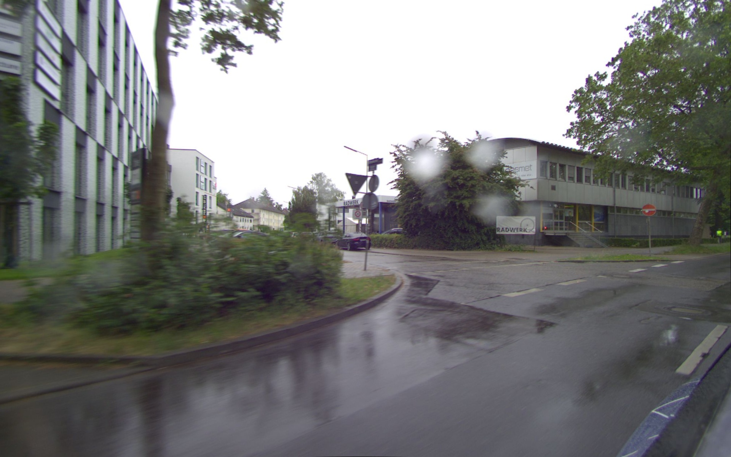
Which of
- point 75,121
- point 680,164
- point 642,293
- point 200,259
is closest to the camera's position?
point 200,259

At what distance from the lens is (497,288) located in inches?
355

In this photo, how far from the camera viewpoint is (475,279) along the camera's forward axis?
10.4 metres

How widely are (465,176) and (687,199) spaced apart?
42.7 metres

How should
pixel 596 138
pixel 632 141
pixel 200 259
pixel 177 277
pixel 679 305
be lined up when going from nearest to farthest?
pixel 177 277, pixel 200 259, pixel 679 305, pixel 632 141, pixel 596 138

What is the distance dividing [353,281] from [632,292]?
6.39m

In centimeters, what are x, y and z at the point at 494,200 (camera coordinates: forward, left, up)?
(2563, -907, 155)

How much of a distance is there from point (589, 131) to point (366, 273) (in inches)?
928

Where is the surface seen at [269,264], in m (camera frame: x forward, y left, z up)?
(6.55, 1.58, -0.67)

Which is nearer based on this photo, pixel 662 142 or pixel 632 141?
pixel 662 142

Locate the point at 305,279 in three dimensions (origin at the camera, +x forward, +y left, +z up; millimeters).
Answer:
(6473, 953, -917)

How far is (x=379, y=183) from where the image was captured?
1296 centimetres

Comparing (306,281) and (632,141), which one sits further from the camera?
(632,141)

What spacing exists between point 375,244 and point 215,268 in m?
27.6

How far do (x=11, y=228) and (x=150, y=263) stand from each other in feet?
41.4

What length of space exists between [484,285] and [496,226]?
58.3 feet

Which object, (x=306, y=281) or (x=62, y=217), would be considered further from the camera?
(x=62, y=217)

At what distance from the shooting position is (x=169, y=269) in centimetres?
563

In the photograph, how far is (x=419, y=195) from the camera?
2762 centimetres

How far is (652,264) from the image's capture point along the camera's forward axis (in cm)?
1574

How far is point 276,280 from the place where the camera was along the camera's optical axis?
629 cm

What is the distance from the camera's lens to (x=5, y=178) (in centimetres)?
1121

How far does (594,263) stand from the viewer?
16.0 meters
